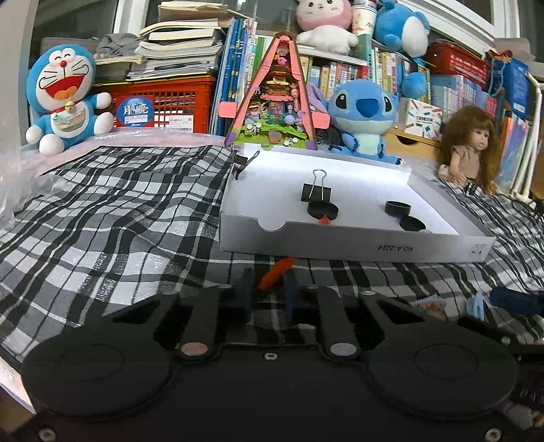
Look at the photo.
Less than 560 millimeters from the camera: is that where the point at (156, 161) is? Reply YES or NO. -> YES
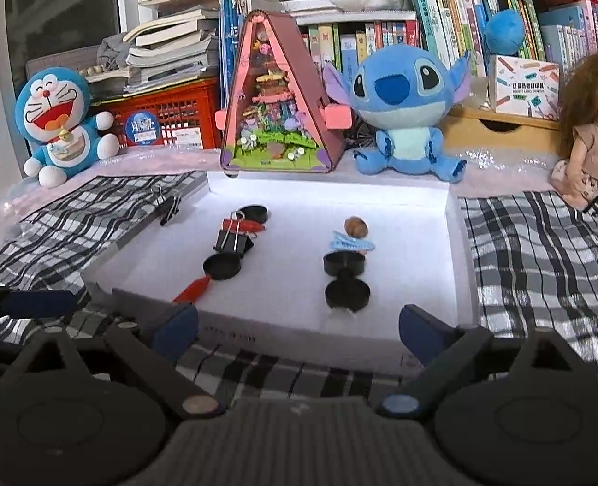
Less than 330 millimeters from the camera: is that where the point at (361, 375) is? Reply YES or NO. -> YES
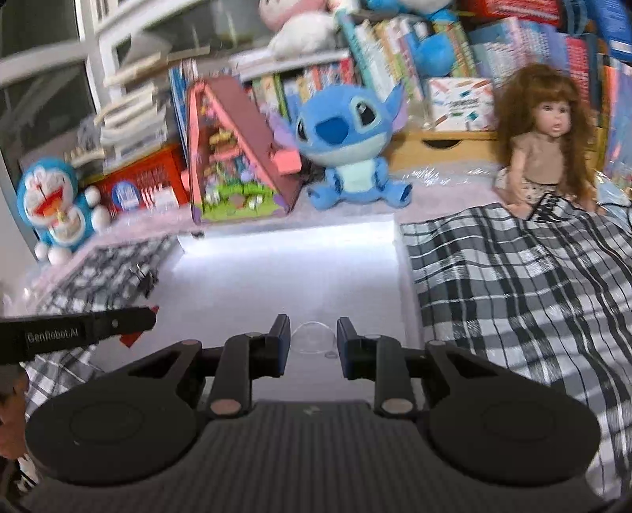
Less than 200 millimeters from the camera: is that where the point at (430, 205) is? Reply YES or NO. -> NO
